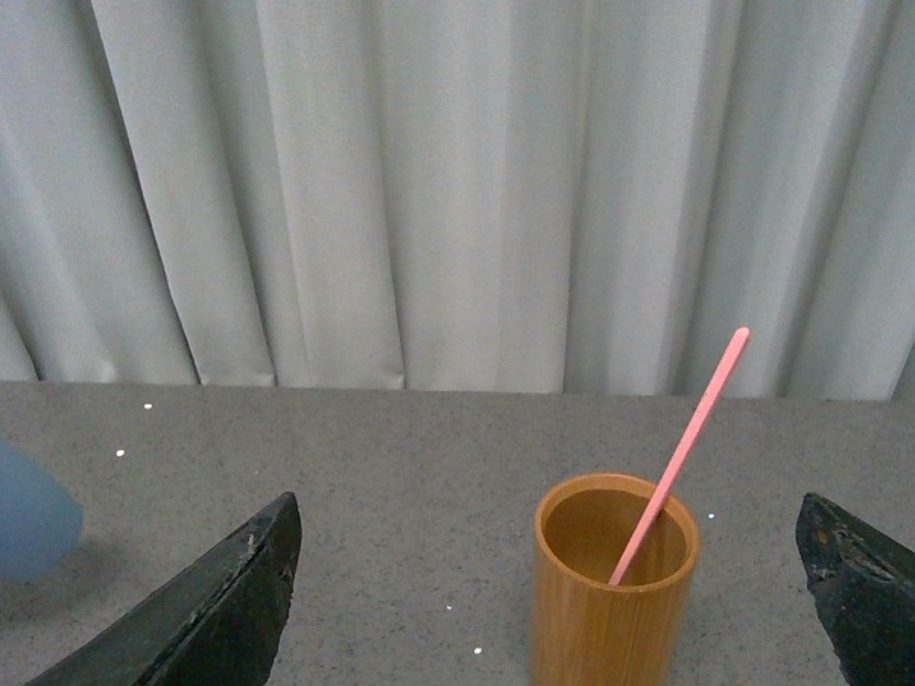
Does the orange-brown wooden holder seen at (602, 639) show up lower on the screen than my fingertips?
yes
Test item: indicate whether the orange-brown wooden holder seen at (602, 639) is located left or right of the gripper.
right
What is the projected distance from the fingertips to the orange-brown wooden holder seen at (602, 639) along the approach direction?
~11.3 centimeters
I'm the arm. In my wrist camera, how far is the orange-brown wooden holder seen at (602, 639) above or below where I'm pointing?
19.0 centimeters down
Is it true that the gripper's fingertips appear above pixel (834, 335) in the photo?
no
